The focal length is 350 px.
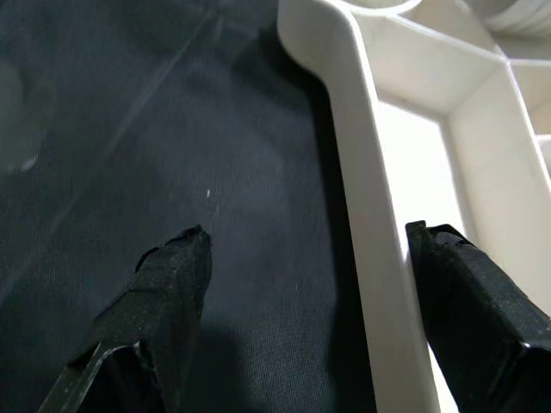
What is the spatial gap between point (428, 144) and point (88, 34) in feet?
0.613

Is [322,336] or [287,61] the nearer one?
[322,336]

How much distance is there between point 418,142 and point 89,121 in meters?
0.169

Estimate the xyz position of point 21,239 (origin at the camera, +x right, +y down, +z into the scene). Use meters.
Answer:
(-0.090, 0.014, 0.124)

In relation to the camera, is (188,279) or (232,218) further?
(232,218)

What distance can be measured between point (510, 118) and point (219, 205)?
0.160m

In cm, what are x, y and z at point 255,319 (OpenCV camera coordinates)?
(-0.8, 4.6, 13.6)

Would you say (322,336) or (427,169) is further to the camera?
(427,169)

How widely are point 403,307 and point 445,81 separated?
0.498ft

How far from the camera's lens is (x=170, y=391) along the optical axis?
0.067 metres

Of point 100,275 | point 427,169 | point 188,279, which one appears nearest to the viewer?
point 188,279

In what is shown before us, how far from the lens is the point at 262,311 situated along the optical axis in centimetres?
13.8

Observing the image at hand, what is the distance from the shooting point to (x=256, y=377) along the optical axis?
0.127 m

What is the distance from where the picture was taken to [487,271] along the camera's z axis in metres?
0.071

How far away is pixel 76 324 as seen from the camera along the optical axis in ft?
0.385

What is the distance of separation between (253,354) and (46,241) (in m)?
0.086

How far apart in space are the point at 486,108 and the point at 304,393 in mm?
178

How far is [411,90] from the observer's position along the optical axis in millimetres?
202

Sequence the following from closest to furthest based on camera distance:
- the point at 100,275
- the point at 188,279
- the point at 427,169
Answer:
1. the point at 188,279
2. the point at 100,275
3. the point at 427,169

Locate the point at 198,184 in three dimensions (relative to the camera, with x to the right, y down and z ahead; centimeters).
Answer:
(-3.4, -0.8, 15.4)

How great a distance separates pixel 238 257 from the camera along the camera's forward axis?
14.5cm

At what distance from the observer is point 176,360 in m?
0.071

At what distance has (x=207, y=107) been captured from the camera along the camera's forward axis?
0.171 meters
